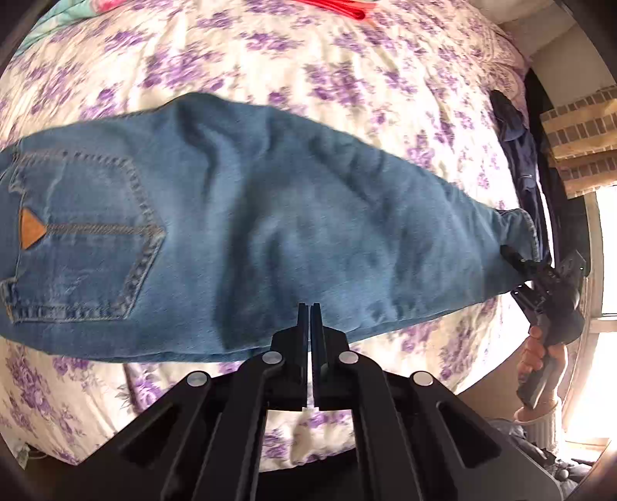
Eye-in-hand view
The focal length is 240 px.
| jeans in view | Yes |
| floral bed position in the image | [269, 65] |
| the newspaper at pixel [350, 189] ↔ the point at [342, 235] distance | Newspaper not visible |
